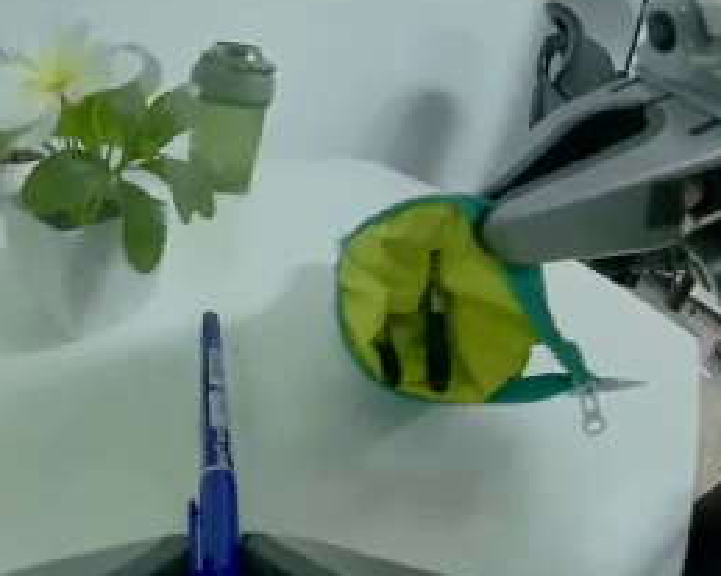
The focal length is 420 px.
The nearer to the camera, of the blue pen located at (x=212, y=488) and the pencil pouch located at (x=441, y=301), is the blue pen.
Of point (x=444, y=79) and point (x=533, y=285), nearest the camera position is point (x=533, y=285).
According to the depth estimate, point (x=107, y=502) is twelve centimetres from the camera.
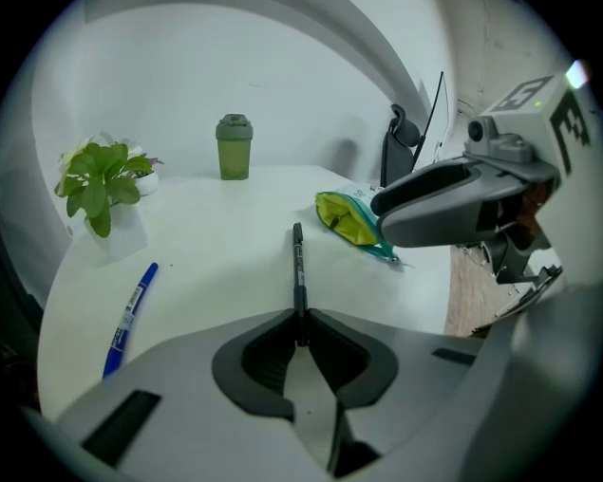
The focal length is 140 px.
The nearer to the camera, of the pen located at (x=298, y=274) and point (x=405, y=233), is point (x=405, y=233).
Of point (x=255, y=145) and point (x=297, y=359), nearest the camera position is point (x=297, y=359).
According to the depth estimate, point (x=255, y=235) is eighteen centimetres from the camera.
